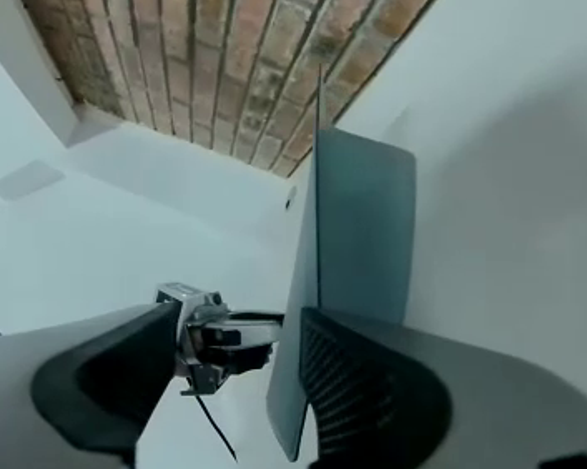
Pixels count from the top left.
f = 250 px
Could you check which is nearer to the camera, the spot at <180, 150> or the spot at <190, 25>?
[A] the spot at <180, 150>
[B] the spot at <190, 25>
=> B
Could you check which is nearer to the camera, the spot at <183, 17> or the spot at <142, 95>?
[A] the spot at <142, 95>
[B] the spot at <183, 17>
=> B
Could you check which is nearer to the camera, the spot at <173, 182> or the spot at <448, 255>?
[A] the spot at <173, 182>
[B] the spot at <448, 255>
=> B
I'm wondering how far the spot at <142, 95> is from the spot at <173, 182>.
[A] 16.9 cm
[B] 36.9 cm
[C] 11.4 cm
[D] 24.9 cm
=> D
